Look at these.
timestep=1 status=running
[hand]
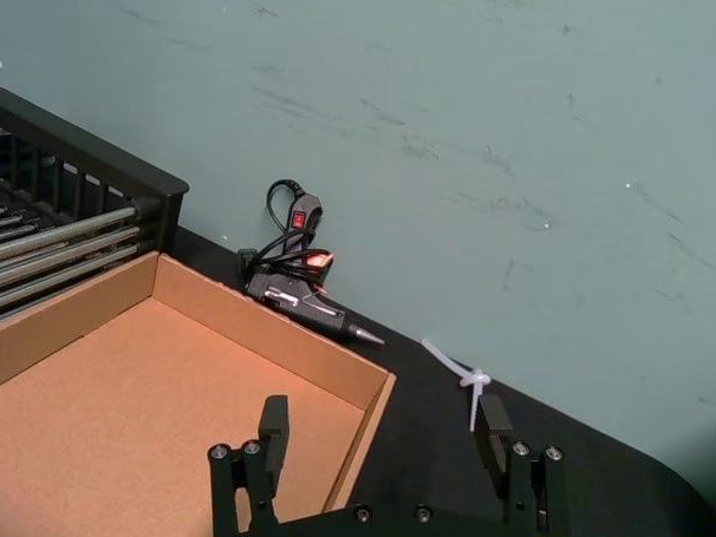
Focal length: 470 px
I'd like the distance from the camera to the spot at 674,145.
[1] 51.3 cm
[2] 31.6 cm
2
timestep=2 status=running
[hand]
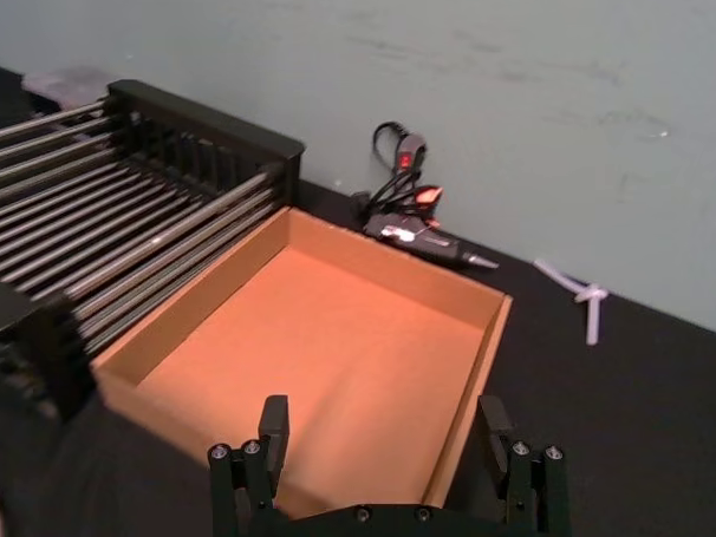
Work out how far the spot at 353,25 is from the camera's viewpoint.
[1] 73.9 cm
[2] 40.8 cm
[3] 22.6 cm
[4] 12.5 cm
2
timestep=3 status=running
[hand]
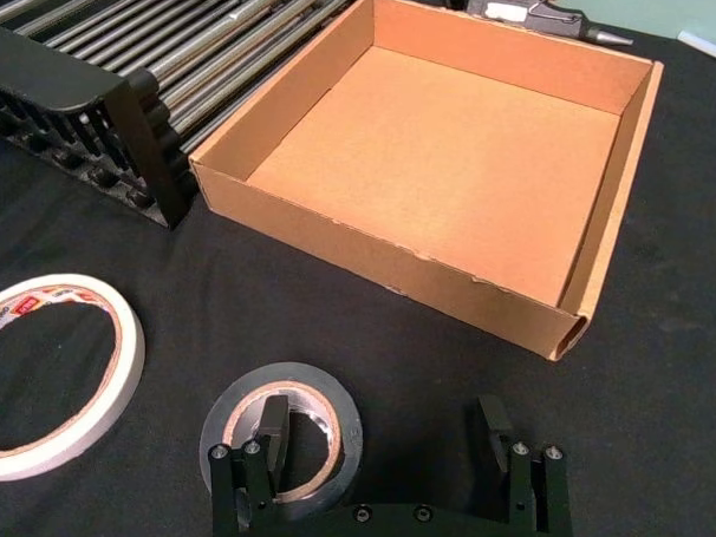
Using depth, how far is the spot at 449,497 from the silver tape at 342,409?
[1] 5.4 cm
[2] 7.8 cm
1
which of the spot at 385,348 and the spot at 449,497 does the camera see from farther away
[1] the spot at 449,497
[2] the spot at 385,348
2
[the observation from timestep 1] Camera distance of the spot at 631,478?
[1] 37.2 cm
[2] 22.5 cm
1
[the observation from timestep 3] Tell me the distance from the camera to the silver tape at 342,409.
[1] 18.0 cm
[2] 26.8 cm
1
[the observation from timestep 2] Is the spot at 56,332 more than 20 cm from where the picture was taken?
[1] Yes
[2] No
1
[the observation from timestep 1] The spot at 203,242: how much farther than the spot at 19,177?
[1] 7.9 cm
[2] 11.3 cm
1
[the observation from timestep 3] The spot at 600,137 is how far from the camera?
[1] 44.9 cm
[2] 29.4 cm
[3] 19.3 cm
2
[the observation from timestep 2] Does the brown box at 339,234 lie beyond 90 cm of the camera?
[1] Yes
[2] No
2
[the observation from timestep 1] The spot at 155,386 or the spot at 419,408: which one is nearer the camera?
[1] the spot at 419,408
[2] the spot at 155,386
2
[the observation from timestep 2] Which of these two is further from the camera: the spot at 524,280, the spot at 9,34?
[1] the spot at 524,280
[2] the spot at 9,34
2
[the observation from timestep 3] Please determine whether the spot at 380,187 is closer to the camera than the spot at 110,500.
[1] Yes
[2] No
2
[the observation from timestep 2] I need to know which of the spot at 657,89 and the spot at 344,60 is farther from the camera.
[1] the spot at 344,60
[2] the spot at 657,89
1
